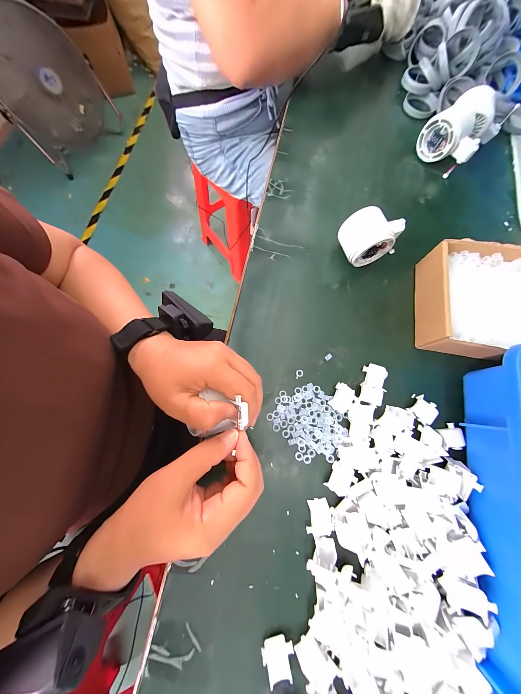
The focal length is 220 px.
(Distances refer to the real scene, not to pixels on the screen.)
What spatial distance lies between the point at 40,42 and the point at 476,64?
166.8cm

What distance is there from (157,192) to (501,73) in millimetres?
1430

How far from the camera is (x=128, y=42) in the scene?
1286 millimetres

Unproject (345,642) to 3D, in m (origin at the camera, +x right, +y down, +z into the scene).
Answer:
(0.081, 0.281, 0.209)

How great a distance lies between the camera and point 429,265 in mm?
296

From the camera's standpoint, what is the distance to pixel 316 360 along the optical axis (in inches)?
11.30

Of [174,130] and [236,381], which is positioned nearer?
[236,381]

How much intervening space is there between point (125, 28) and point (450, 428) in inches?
91.54

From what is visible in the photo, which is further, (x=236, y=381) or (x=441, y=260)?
(x=441, y=260)

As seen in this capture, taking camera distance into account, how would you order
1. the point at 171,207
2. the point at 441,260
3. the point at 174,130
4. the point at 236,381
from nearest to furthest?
the point at 236,381, the point at 441,260, the point at 174,130, the point at 171,207

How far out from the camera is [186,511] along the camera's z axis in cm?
16.0

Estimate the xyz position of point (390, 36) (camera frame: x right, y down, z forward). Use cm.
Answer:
(23.5, -56.0, 39.7)

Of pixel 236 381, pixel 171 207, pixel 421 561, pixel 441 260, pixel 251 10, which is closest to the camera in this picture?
pixel 236 381

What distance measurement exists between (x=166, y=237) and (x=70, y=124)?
72.0 centimetres

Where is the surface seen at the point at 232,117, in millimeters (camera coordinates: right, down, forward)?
(-69, -561, 538)

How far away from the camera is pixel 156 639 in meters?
0.214

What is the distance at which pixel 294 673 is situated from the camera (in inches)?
8.03

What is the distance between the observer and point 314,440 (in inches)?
10.21

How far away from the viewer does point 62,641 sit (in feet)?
0.421

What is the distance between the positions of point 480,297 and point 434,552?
31.9 cm

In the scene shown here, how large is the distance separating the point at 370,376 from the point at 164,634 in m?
0.343

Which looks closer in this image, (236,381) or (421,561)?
(236,381)

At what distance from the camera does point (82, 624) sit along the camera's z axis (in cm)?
13.7
